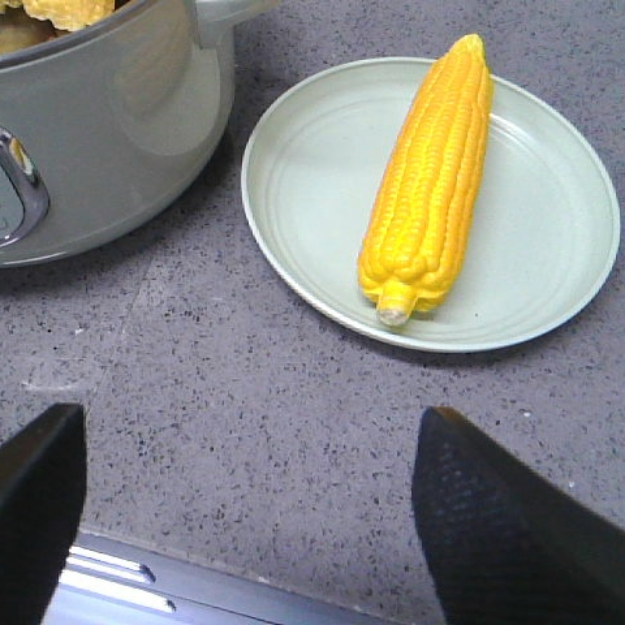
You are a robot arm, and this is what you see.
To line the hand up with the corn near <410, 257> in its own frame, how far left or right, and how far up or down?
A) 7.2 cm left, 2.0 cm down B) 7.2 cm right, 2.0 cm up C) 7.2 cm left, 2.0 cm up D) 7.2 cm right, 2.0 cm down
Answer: D) 7.2 cm right, 2.0 cm down
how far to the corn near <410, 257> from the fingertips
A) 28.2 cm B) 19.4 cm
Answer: B) 19.4 cm
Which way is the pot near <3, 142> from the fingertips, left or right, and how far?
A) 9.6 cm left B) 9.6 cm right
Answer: A) 9.6 cm left
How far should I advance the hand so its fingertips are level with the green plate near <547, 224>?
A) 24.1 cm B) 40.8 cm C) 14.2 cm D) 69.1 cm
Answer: A) 24.1 cm
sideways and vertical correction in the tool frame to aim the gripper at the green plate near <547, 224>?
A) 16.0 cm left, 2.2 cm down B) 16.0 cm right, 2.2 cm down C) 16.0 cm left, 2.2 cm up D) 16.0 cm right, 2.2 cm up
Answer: B) 16.0 cm right, 2.2 cm down
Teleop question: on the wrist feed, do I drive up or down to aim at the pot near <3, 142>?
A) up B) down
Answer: A) up
